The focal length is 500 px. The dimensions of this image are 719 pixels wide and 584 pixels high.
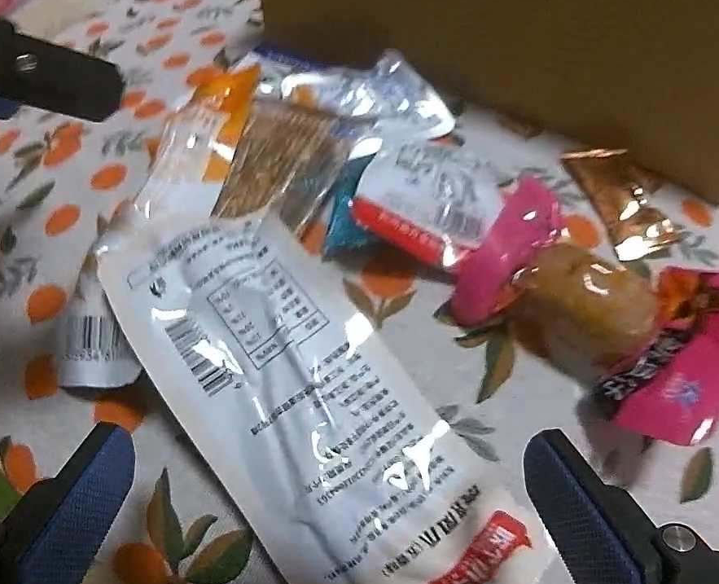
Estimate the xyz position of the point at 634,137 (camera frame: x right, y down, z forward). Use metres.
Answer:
(0.149, -0.082, 0.232)

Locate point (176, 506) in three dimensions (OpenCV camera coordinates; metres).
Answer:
(-0.060, 0.071, 0.147)

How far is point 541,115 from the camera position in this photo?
0.256 metres

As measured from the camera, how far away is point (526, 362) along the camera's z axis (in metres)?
0.179

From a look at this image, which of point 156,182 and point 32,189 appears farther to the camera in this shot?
point 32,189

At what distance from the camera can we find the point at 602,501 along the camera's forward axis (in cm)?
8.1

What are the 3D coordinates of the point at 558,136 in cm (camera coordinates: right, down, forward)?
(11.3, -8.7, 25.7)

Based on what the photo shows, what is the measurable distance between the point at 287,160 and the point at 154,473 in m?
0.130

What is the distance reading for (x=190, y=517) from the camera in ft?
0.477

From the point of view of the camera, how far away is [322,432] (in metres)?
0.138

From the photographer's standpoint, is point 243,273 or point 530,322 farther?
point 530,322

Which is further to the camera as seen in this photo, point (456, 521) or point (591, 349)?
point (591, 349)

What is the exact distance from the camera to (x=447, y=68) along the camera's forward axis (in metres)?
0.263

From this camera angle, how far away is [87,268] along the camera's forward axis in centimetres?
17.0

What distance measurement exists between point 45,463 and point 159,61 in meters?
0.284

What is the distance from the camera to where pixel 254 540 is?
14.2cm

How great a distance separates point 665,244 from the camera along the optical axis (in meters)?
0.203

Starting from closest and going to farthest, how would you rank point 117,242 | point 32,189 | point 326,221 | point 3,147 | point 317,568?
point 317,568, point 117,242, point 326,221, point 32,189, point 3,147

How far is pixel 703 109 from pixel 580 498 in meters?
0.213

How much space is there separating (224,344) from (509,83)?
20.7 centimetres

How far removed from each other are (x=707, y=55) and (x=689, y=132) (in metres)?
0.046

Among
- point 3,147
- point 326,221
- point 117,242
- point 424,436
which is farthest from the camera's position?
point 3,147
